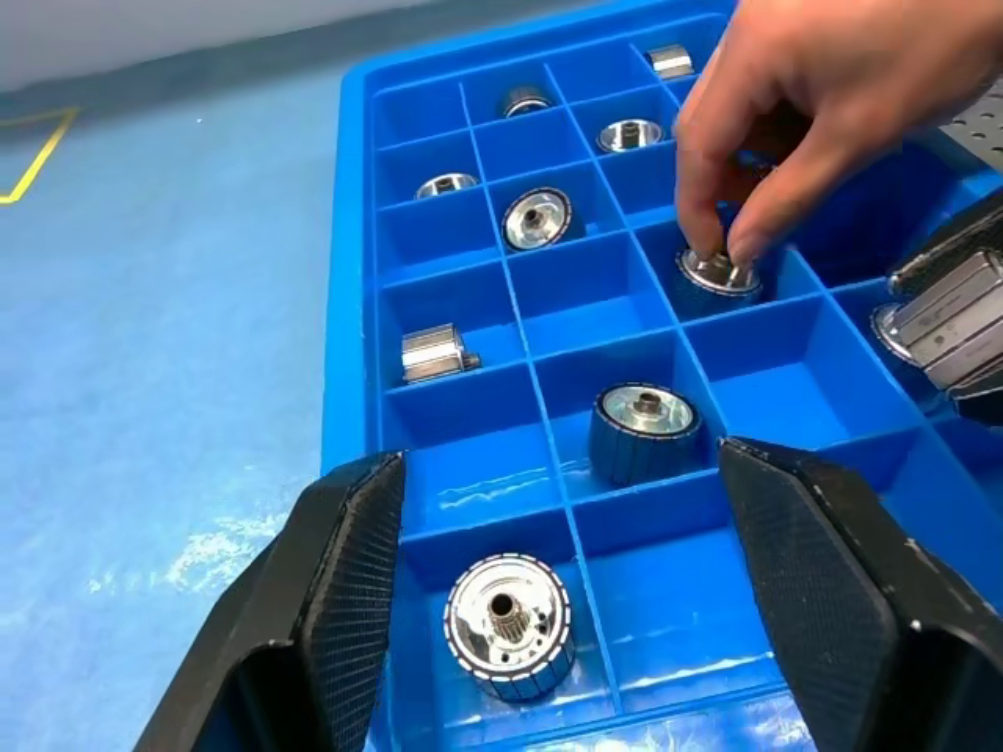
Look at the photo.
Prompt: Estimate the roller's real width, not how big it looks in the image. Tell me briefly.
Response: Best guess: 0.034 m.

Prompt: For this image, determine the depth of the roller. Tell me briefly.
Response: Maybe 0.163 m.

